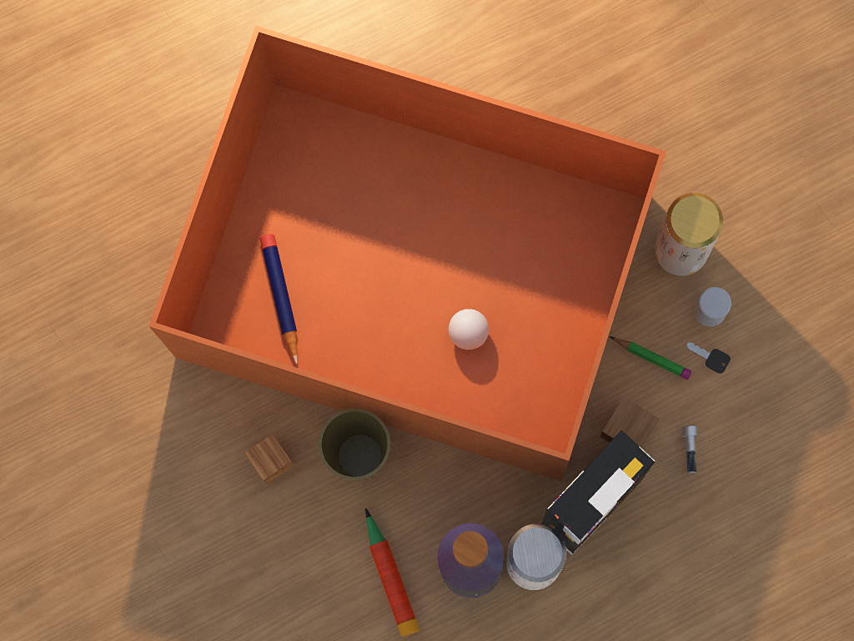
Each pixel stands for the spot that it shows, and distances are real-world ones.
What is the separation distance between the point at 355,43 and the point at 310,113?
8.6 centimetres

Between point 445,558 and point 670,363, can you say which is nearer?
point 445,558

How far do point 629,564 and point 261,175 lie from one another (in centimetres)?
53.1

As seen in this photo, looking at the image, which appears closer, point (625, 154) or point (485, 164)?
point (625, 154)

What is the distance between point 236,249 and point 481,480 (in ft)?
1.101

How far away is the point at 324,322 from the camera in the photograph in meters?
2.049

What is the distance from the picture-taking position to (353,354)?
2.042m

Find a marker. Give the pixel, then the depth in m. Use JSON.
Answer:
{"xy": [279, 292], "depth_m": 2.040}

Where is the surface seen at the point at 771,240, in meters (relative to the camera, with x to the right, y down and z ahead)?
(0.343, -0.079, 2.056)

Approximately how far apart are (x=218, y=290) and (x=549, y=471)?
0.377 metres

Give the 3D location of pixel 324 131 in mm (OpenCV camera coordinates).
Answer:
(-104, -190, 2085)

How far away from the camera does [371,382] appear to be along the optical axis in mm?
2037

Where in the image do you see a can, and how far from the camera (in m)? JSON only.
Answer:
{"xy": [535, 556], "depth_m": 1.871}

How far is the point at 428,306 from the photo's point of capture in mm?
2049

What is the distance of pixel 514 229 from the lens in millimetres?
2062

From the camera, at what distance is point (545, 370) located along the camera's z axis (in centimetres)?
203.5

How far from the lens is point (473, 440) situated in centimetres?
192.7

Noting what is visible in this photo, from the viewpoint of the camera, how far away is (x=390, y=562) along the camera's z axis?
1989 mm
